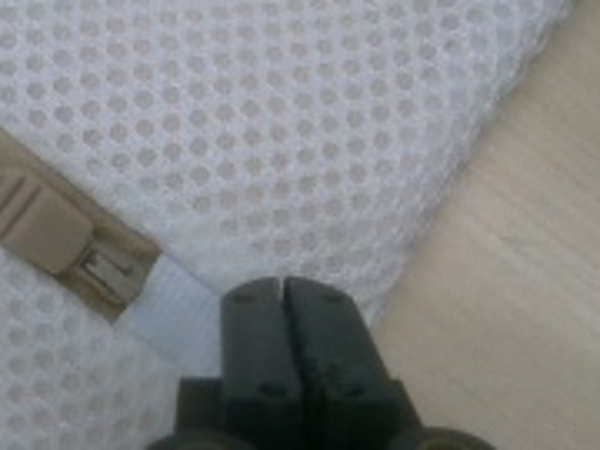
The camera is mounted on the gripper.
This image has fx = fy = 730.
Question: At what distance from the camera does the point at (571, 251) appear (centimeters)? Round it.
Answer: 12 cm

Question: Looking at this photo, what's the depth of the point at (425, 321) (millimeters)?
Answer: 121 mm

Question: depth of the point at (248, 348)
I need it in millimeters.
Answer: 80 mm

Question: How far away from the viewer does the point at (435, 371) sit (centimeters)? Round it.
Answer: 12 cm

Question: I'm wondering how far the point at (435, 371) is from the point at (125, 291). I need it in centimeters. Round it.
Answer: 5 cm

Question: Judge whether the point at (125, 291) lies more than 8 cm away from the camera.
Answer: Yes

